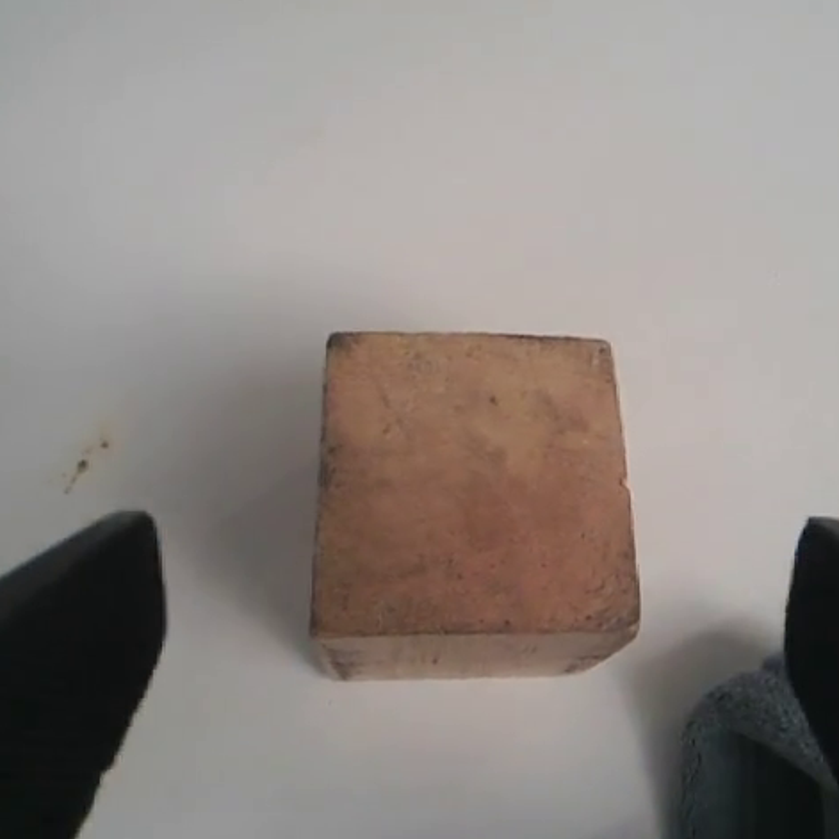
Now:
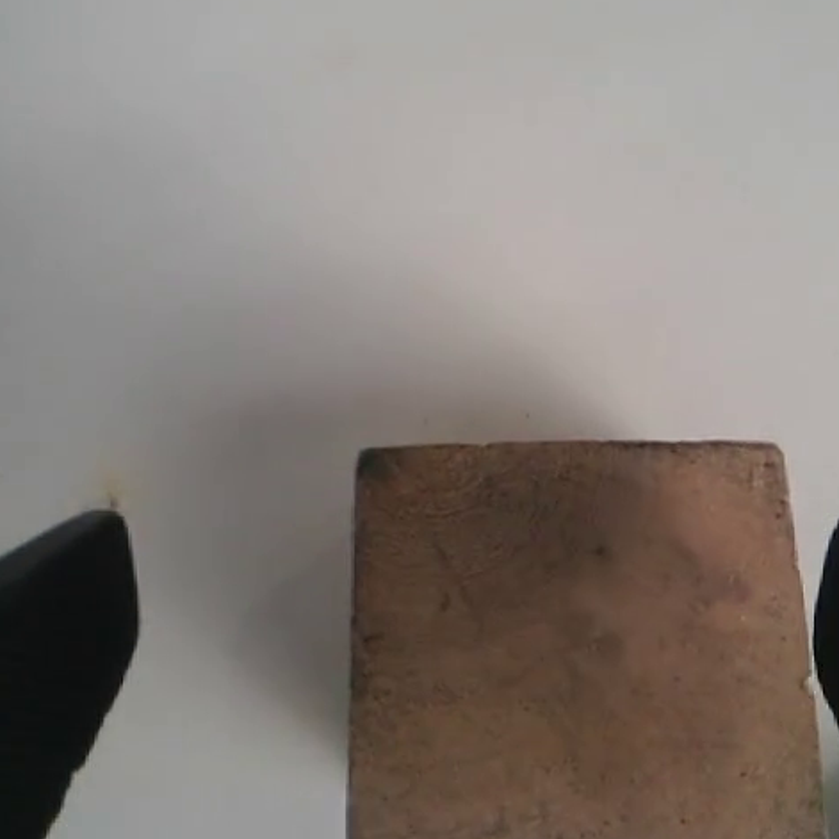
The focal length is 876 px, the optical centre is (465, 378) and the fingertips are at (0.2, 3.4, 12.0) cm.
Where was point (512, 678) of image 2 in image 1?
[431, 475]
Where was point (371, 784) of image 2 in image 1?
[331, 541]
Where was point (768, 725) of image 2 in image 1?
[599, 506]
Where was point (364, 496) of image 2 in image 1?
[332, 361]
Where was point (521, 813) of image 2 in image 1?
[434, 559]
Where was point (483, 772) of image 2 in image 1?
[410, 533]
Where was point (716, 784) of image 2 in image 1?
[565, 542]
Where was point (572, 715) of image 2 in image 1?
[471, 498]
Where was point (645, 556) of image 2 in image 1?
[521, 403]
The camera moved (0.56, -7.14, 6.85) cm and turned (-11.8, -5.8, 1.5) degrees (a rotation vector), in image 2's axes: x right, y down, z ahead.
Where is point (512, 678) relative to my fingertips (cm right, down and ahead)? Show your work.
Same point in image 1: (431, 475)
Lens distortion: small
With the camera's turn undone = (431, 475) rotated by (11.8, 5.8, -1.5) degrees = (520, 294)
Parallax in y = 294 - 678 = -384 px
Pixels from centre = 294 - 378 = -84 px
Depth = (focal length · move down - pixels from centre · move ahead) / parallax = (876 · (-7.14) - (-84) · 6.85) / (-384) = (-6254.64 - (-575.4)) / (-384) = -5679.24 / (-384) = 14.8 cm
Right of the camera = (x - centre x) · depth / focal length = (512 - 465) · 14.8 / 876 = 0.8 cm
Down from the camera = (y - centre y) · depth / focal length = (678 - 378) · 14.8 / 876 = 5.1 cm
From the fingertips = (right, down, depth) - fingertips = (0.8, 5.1, 14.8) - (0.2, 3.4, 12.0) = (0.6, 1.7, 2.8) cm
If I closed now, would that point be between the fingertips? no
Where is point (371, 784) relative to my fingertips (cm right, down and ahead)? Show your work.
Same point in image 1: (331, 541)
Lens distortion: small
With the camera's turn undone = (331, 541) rotated by (11.8, 5.8, -1.5) degrees = (424, 360)
Parallax in y = 360 - 784 = -424 px
Pixels from centre = 360 - 378 = -18 px
Depth = (focal length · move down - pixels from centre · move ahead) / parallax = (876 · (-7.14) - (-18) · 6.85) / (-424) = (-6254.64 - (-123.3)) / (-424) = -6131.34 / (-424) = 14.5 cm
Right of the camera = (x - centre x) · depth / focal length = (371 - 465) · 14.5 / 876 = -1.6 cm
Down from the camera = (y - centre y) · depth / focal length = (784 - 378) · 14.5 / 876 = 6.7 cm
From the fingertips = (right, down, depth) - fingertips = (-1.6, 6.7, 14.5) - (0.2, 3.4, 12.0) = (-1.8, 3.3, 2.5) cm
If I closed now, would that point be between the fingertips? no
